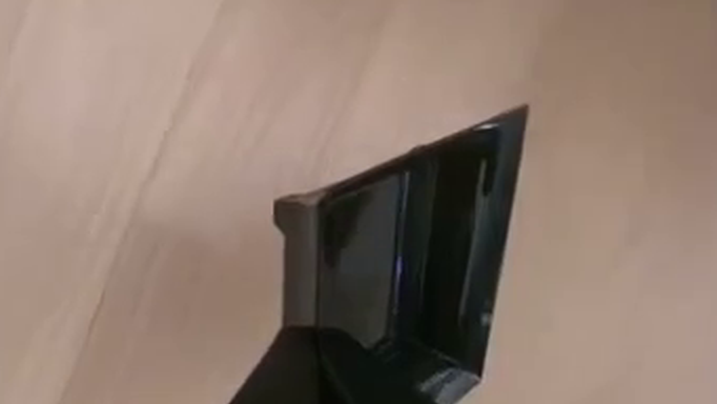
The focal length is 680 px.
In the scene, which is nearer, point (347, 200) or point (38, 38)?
point (347, 200)

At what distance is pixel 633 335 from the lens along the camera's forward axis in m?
0.223

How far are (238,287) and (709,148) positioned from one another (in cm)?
15.6

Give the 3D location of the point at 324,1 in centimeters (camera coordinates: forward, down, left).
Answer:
(19.7, -5.6, 1.0)

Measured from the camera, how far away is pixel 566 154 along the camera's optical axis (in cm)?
22.0

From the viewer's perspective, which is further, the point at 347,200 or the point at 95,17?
the point at 95,17

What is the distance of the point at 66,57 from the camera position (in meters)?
0.171

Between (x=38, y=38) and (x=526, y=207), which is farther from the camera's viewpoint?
(x=526, y=207)

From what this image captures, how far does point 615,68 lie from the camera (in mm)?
229

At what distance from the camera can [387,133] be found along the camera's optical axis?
201mm

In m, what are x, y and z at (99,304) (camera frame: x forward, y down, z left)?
(0.168, 0.026, 0.066)

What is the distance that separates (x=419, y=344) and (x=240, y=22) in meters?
0.104

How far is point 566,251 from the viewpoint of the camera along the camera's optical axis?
0.218 m

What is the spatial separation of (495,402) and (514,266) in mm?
40

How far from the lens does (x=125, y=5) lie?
178 mm

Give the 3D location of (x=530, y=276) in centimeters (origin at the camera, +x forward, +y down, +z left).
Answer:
(21.3, 2.2, -4.9)

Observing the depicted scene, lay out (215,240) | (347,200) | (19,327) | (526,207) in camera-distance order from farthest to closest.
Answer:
(526,207) → (215,240) → (19,327) → (347,200)

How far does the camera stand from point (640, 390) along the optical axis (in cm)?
22.3

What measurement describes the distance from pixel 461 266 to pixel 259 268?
0.222 ft

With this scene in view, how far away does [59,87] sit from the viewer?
17.0 centimetres

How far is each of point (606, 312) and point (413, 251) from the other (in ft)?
0.384

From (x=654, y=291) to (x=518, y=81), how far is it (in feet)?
0.254

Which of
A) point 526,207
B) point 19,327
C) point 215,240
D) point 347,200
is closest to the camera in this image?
point 347,200
